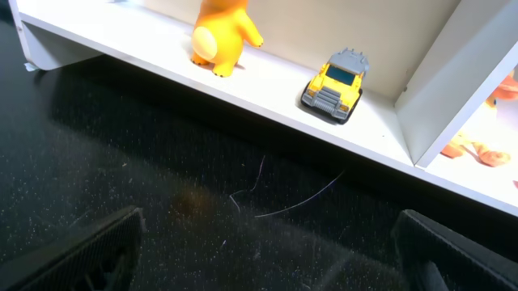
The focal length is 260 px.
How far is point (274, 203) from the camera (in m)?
0.315
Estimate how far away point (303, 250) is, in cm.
27.3
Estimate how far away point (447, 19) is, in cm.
35.4
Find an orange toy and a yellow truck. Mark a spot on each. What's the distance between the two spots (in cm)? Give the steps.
Orange toy: at (225, 27), depth: about 30.3 cm
Yellow truck: at (332, 94), depth: about 29.1 cm
Offset across the image: about 14.4 cm
Depth offset = 30.3 - 29.1 = 1.2 cm
Distance = sqrt(offset across the image^2 + depth offset^2) = sqrt(14.4^2 + 1.2^2) = 14.4 cm
